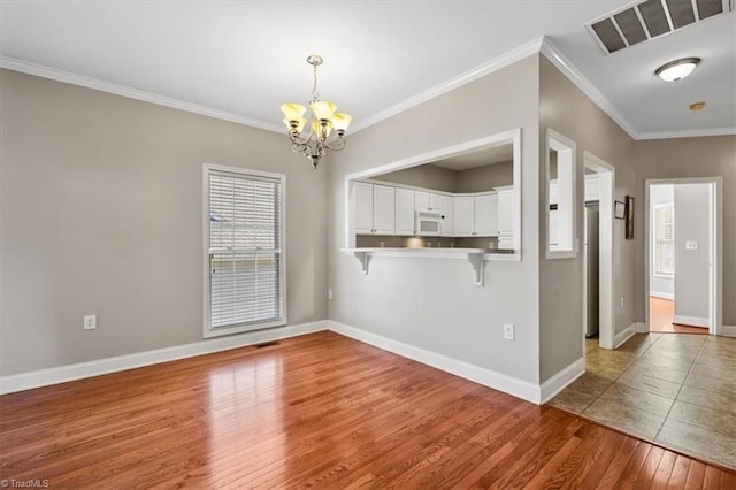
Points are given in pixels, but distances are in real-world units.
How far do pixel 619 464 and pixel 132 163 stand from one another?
15.5ft

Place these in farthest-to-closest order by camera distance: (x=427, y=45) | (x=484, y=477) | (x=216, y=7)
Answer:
(x=427, y=45), (x=216, y=7), (x=484, y=477)

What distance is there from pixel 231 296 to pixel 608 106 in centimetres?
498

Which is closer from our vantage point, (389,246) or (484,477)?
(484,477)

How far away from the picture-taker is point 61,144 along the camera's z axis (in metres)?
3.13

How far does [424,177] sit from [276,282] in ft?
10.7

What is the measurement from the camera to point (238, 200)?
4.21m

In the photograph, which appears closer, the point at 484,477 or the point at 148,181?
the point at 484,477

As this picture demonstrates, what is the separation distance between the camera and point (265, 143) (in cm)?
442

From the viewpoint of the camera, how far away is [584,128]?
3.35 m

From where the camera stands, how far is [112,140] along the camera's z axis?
3.38m

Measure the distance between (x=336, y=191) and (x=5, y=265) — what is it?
136 inches

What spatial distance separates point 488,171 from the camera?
6.23 m

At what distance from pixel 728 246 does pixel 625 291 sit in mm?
1625

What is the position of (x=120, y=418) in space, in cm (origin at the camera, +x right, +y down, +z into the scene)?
(-185, 129, 249)

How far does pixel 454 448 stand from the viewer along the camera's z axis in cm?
209

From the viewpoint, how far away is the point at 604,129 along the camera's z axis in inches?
150

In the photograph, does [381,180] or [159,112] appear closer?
[159,112]

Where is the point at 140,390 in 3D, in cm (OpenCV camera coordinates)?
(-201, 129, 295)

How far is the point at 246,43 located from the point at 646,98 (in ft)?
13.7

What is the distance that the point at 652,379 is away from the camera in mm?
3152

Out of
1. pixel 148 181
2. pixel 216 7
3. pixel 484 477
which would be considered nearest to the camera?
pixel 484 477

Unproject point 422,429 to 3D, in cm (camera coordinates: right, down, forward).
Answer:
(38, 128, 230)
